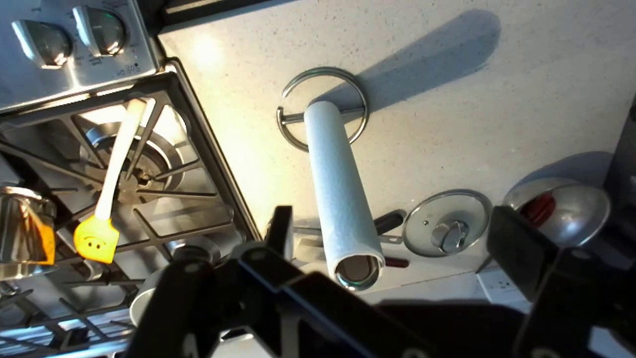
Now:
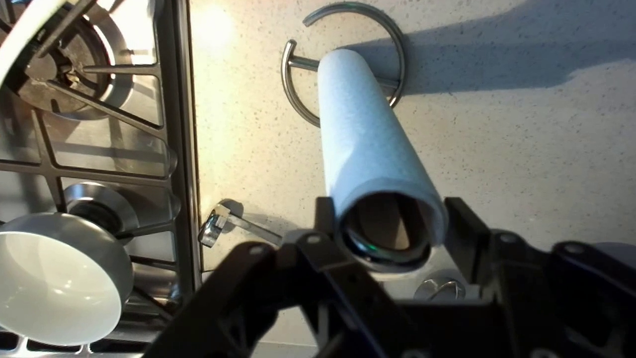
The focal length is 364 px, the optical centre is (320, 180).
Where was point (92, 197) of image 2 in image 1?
[184, 243]
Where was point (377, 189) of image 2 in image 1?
[346, 257]
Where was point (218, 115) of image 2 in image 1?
[248, 168]
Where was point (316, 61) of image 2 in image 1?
[301, 115]
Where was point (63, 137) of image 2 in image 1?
[152, 211]
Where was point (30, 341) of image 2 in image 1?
hidden
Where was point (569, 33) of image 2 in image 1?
[478, 30]
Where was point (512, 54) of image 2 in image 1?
[440, 60]
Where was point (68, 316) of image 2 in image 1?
hidden
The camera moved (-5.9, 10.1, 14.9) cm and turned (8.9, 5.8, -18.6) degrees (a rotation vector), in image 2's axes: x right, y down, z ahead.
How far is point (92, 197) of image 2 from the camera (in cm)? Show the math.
Match in image 1: (184, 243)
Lens distortion: small
Corrected for the turn = (184, 243) rotated by (-8.9, -5.8, 18.6) degrees = (112, 249)
Parallax in y = 249 - 197 = 52 px
Pixels from centre = 249 - 180 = 69 px
Depth = (focal length × move down - pixels from centre × move ahead) / parallax = (364 × 10.1 - 69 × 14.9) / 52 = (3676.4 - 1028.1) / 52 = 2648.3 / 52 = 50.9 cm
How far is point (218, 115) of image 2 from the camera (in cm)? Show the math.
Match in image 1: (248, 168)
Lens distortion: small
Corrected for the turn = (248, 168) rotated by (-8.9, -5.8, 18.6) degrees = (208, 195)
Parallax in y = 195 - 115 = 80 px
Pixels from centre = 195 - 180 = 15 px
Depth = (focal length × move down - pixels from centre × move ahead) / parallax = (364 × 10.1 - 15 × 14.9) / 80 = (3676.4 - 223.5) / 80 = 3452.9 / 80 = 43.2 cm
